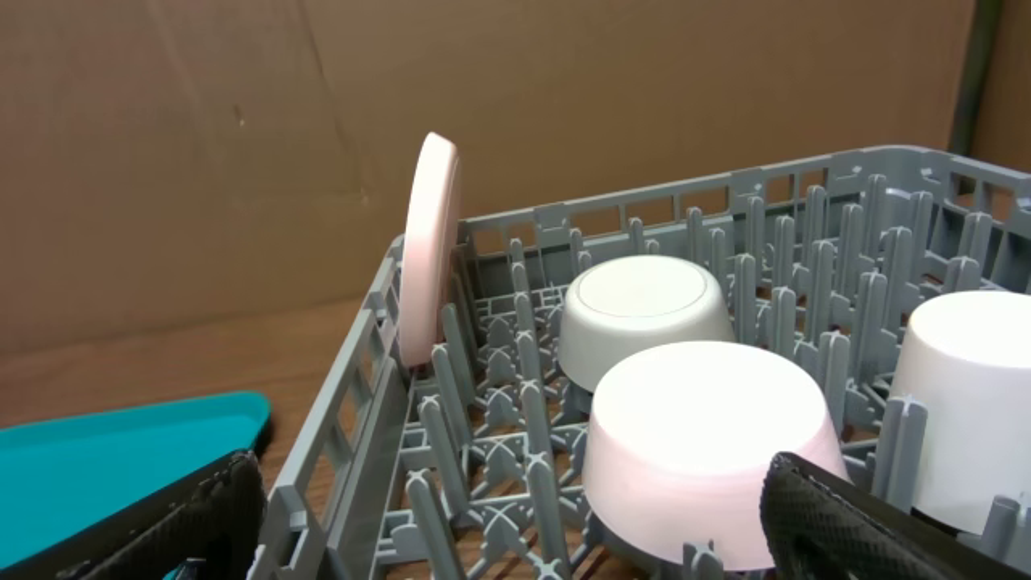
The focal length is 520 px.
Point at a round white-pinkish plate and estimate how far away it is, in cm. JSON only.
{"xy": [430, 226], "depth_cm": 33.3}
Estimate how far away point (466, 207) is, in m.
0.604
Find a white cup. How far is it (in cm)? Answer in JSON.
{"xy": [964, 360], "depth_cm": 20.1}
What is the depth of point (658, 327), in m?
0.295
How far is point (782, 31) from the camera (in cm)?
53.0
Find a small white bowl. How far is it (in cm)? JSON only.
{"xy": [706, 405], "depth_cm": 22.4}
